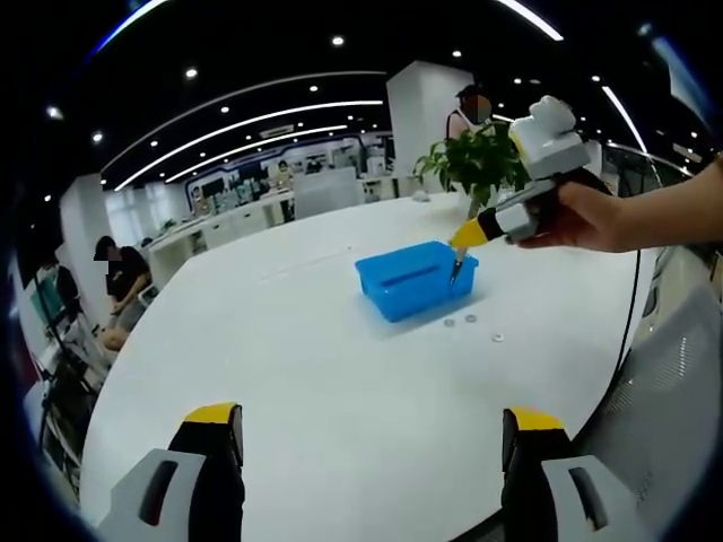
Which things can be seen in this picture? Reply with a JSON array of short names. ["white table", "blue plastic container", "small round metal pieces", "green plant", "hand-held gripper with yellow tips", "person's arm", "people in the background", "grey mesh chair", "ceiling lights"]
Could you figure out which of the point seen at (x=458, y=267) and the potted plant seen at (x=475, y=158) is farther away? The potted plant, it's more distant.
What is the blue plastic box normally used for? Holding or storing things
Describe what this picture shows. A hand holds a gripper with yellow tips by a blue plastic box on a large white table in an office, with a few small round pieces and a green plant nearby and people in the background.
